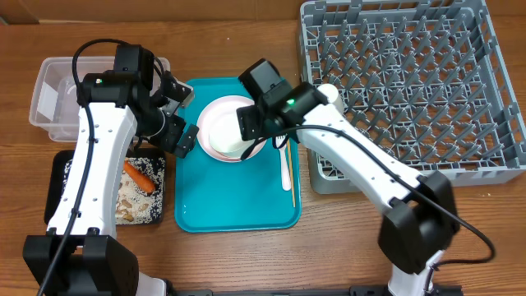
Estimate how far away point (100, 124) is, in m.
0.477
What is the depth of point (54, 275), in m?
0.413
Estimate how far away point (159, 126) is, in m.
0.650
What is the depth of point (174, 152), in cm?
68.9
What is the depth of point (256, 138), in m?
0.727
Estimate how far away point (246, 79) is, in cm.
62.8
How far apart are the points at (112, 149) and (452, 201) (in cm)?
42.6
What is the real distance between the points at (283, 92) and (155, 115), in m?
0.217
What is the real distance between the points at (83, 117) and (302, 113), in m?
0.294
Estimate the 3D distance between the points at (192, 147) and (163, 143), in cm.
8.9
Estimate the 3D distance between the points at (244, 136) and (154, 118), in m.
0.192
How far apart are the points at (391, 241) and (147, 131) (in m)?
0.417
